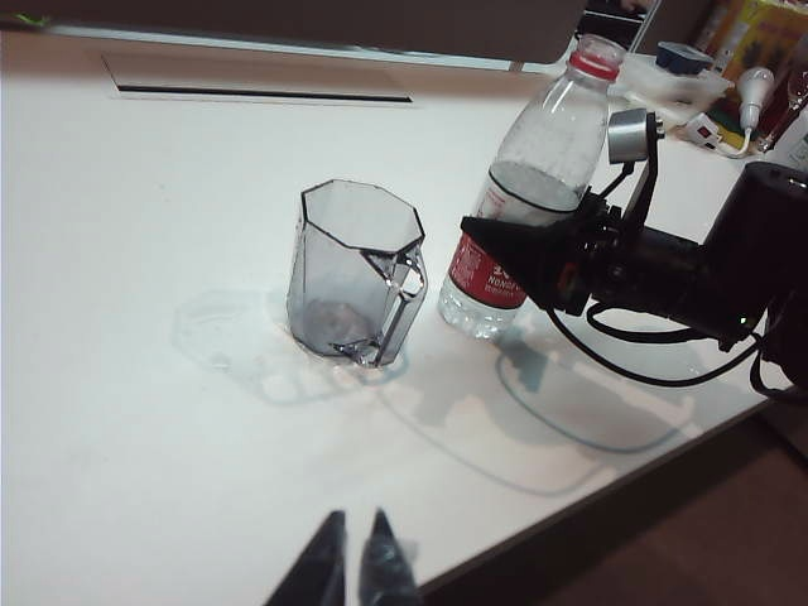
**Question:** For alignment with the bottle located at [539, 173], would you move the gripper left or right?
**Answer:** Right.

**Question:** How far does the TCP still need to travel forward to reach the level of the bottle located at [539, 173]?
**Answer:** About 0.300 metres.

